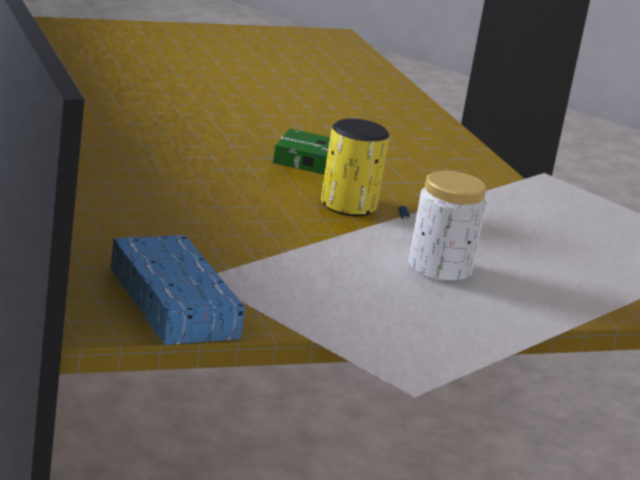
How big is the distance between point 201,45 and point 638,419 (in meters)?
1.255

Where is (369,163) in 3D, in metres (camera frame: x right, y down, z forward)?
(0.063, -0.097, 2.039)

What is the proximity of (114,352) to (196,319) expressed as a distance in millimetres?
92

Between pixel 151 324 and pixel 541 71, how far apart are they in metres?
1.880

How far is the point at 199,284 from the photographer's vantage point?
172.6 cm

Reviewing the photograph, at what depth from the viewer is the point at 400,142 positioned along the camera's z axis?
2.358 meters

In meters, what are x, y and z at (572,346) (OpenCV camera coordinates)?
(0.292, 0.123, 1.858)

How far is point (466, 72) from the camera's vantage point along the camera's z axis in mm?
5324

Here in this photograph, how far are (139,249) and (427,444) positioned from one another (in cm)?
139.1

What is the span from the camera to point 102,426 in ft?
9.675

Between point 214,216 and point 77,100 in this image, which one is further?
point 214,216

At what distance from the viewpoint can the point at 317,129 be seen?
2358mm

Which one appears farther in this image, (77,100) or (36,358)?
(36,358)

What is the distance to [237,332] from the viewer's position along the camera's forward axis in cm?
170.3

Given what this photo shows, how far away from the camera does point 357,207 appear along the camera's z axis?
2.061 meters

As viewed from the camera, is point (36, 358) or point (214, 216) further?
point (214, 216)

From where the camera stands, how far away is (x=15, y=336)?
1739 millimetres
